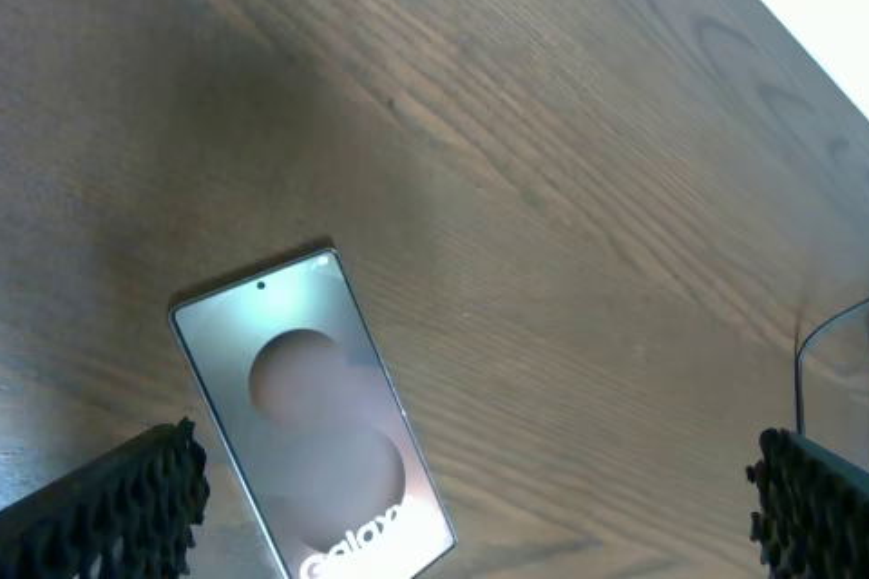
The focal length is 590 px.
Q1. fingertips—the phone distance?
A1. My estimate: 19.7 centimeters.

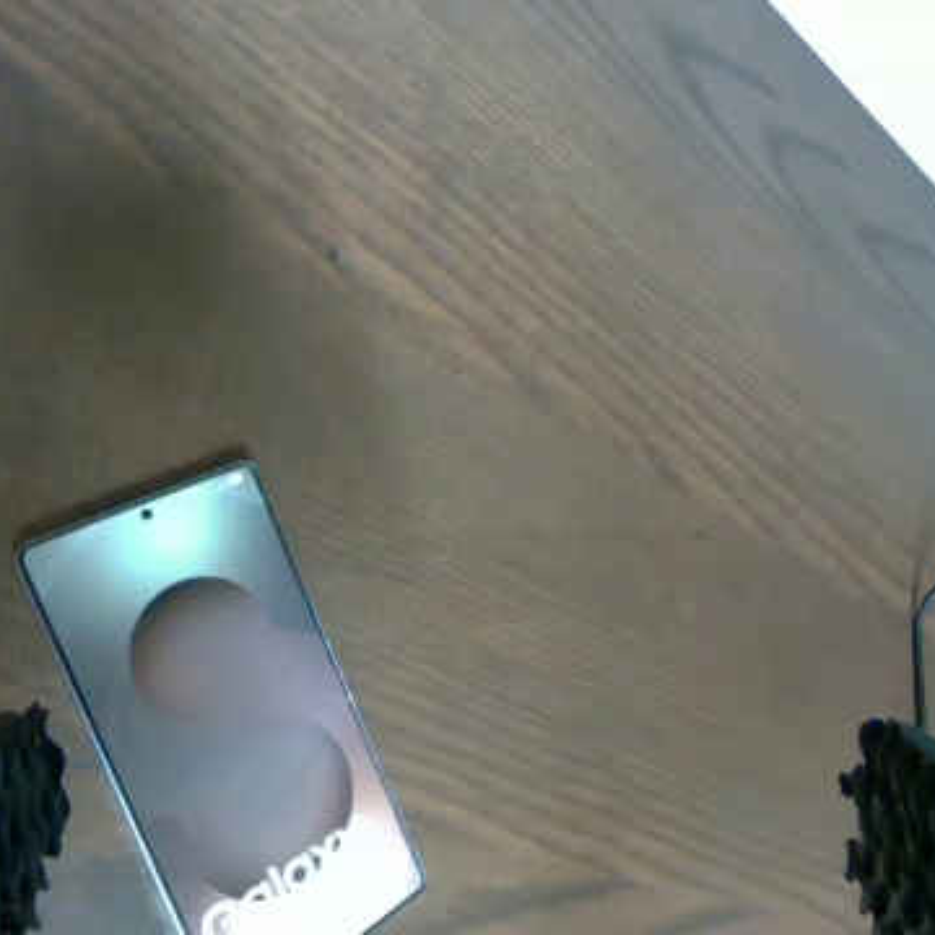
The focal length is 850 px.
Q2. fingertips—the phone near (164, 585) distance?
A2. My estimate: 19.1 centimeters.

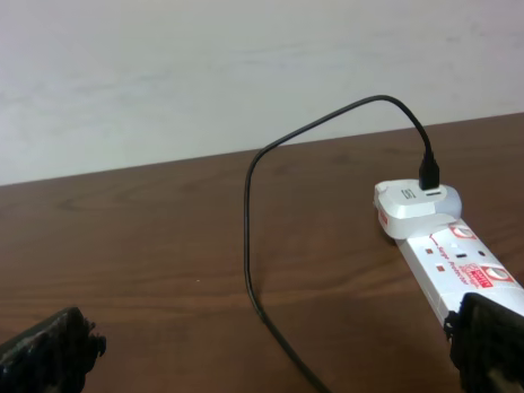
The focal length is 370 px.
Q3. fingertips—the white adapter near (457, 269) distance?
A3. My estimate: 24.8 centimeters.

